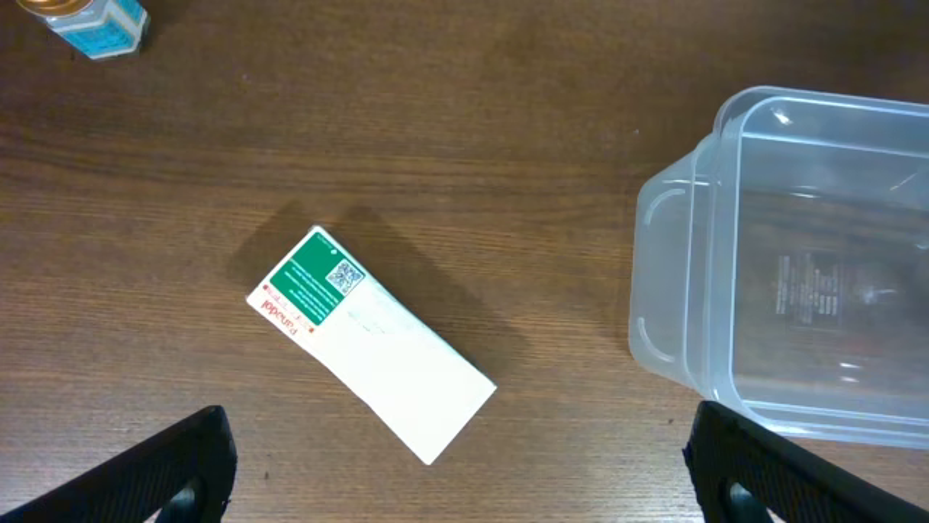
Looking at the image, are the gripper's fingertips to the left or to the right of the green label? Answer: right
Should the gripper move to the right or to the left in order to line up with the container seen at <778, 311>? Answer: right
